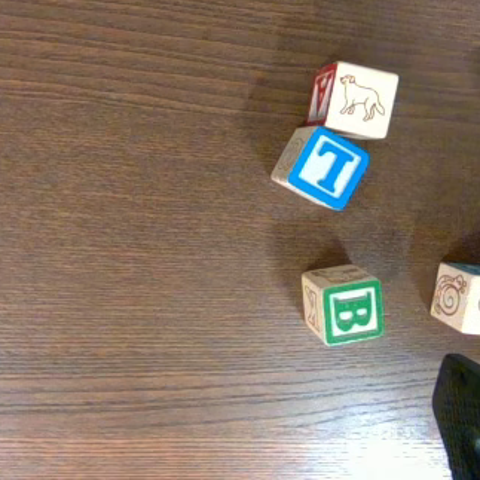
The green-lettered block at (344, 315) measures 3.8 cm across.
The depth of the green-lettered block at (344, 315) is 23.4 cm.
